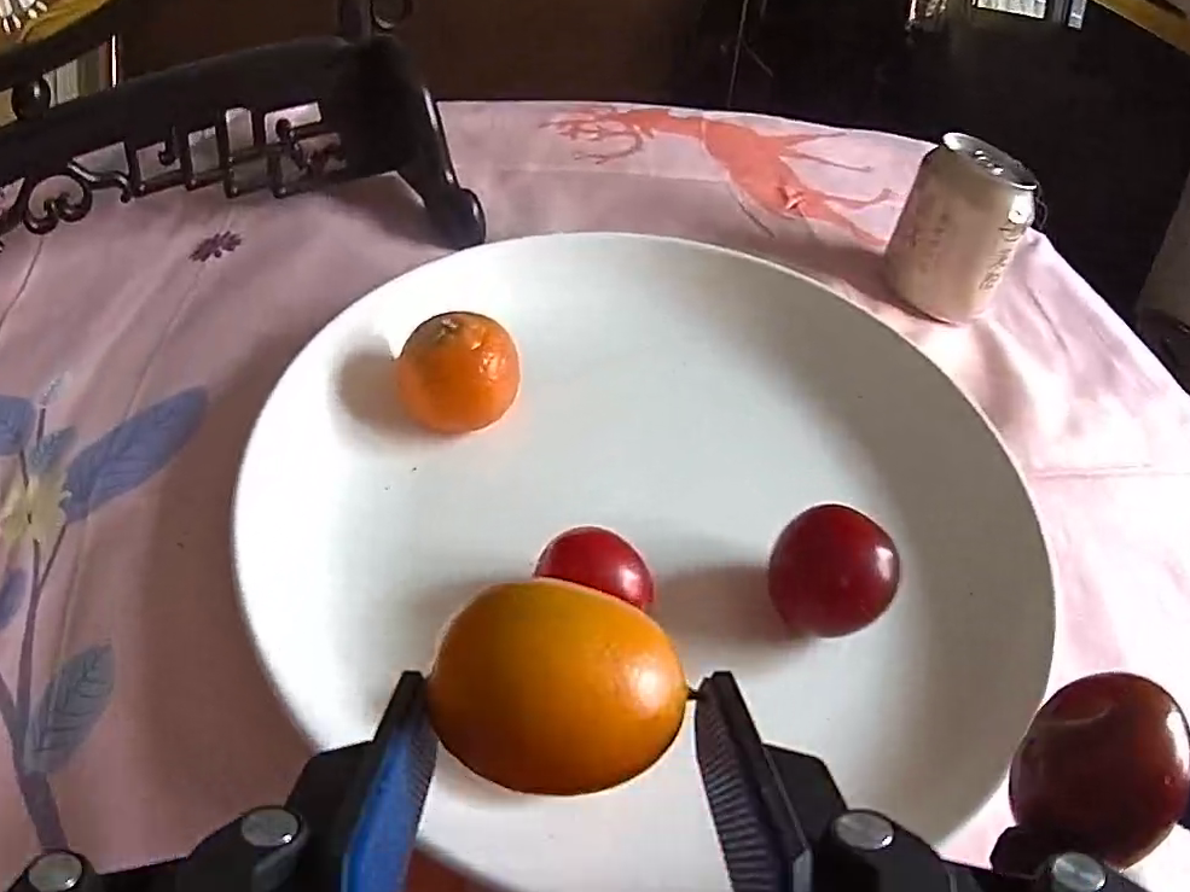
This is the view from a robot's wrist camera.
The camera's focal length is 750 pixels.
Prompt: Where the mandarin at <458, 371> is the reference, is the white plate at <806, 362> right or left of it in the photo?
Response: right

Prompt: Estimate the width of the mandarin at <458, 371>: is it below 10 cm? Yes or no?
Response: yes

